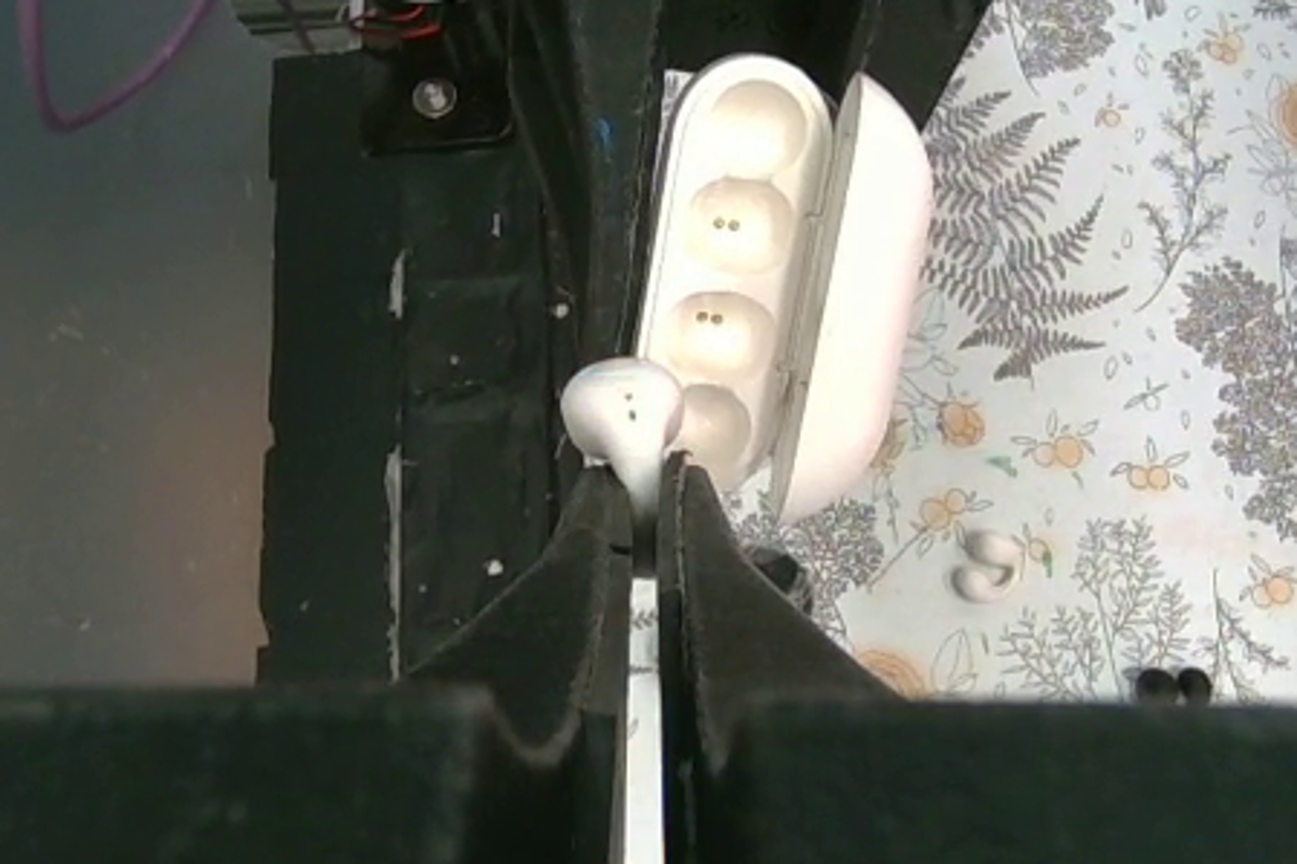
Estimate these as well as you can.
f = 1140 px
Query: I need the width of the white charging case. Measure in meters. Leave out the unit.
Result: 0.038
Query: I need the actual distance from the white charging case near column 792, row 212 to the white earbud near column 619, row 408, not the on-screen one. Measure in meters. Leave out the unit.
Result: 0.047
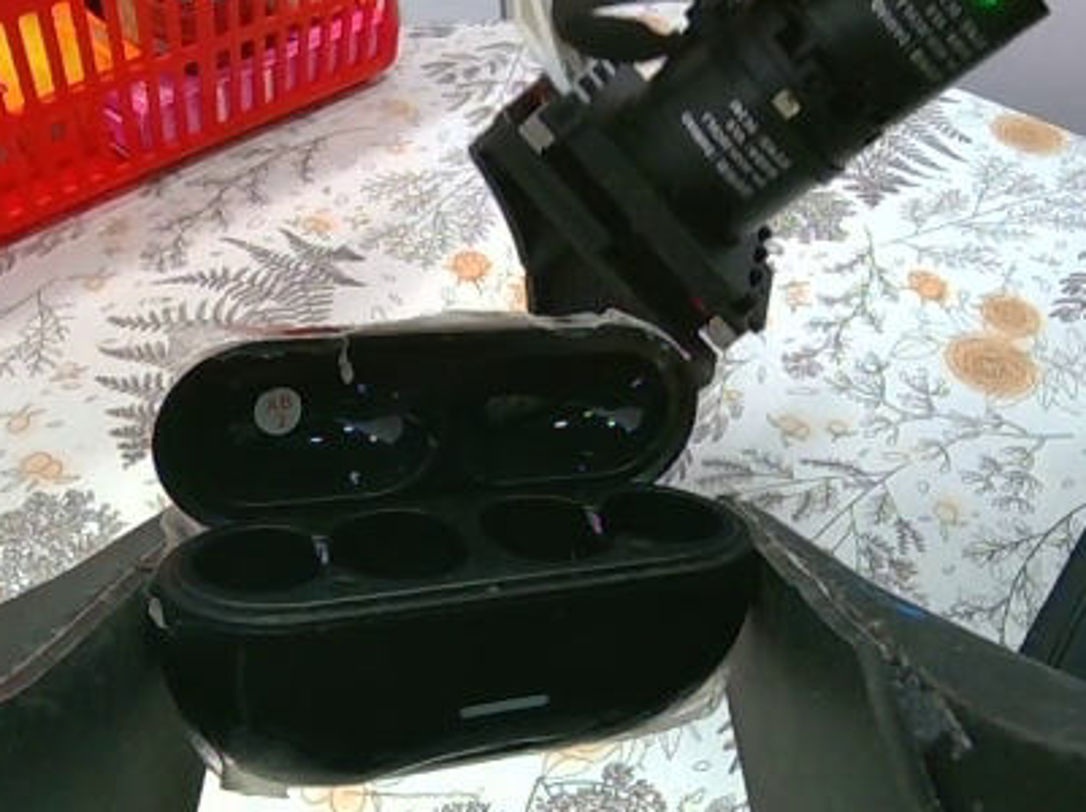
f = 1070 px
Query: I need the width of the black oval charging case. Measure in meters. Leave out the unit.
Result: 0.062
